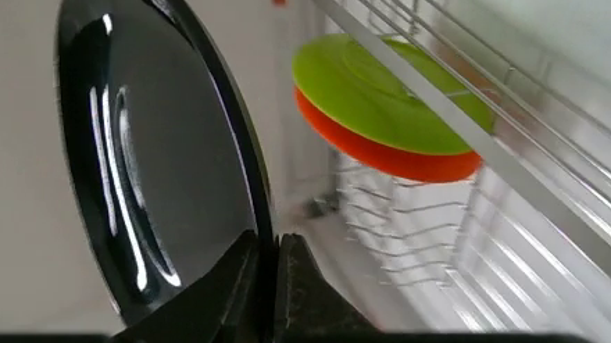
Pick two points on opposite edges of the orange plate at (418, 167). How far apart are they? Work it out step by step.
Actual size ≈ 11.9 cm
Edges: (305, 118), (468, 176)
Size in pixels = √((468 - 305)² + (176 - 118)²) = 173 px
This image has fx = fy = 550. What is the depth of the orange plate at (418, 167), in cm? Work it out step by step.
Distance from the camera = focal length × actual size / size in pixels = 550 × 11.9 / 173 = 37.8 cm
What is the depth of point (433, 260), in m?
0.614
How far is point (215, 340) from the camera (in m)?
0.075
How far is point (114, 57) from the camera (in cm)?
19.8
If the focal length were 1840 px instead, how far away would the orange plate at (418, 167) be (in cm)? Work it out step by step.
Distance from the camera = focal length × actual size / size in pixels = 1840 × 11.9 / 173 = 126.6 cm
